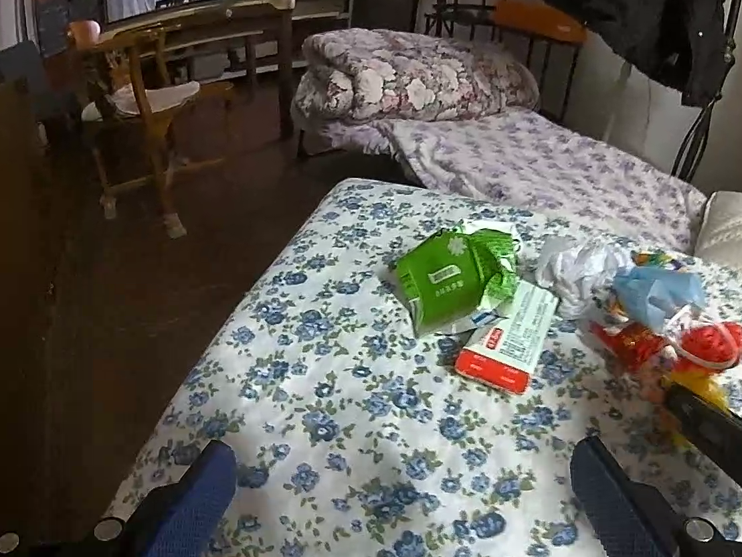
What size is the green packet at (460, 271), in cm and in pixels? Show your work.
Physical size: about 6.3 cm
Endpoints: (447, 230), (478, 325)
Size in the image = sqrt((478 - 447)^2 + (325 - 230)^2) = 100 px
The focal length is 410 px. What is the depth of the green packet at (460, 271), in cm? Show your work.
Depth = focal length * physical size / size in the image = 410 * 6.3 / 100 = 25.8 cm
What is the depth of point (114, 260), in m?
1.11
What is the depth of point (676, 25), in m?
0.71
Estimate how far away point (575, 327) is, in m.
0.29
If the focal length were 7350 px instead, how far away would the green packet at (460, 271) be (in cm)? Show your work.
Depth = focal length * physical size / size in the image = 7350 * 6.3 / 100 = 463.1 cm
